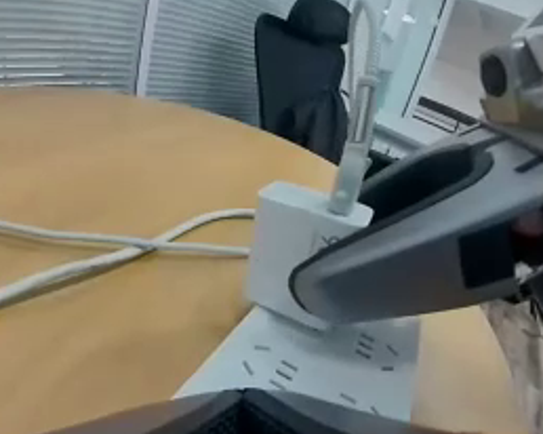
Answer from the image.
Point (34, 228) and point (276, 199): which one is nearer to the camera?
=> point (276, 199)
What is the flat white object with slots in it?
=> a power strip
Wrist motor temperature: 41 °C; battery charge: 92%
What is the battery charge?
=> The battery charge is 92%.
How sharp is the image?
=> The image is somewhat soft and lacks fine detail.
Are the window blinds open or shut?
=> Shut
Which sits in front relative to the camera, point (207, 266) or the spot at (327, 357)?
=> spot at (327, 357)
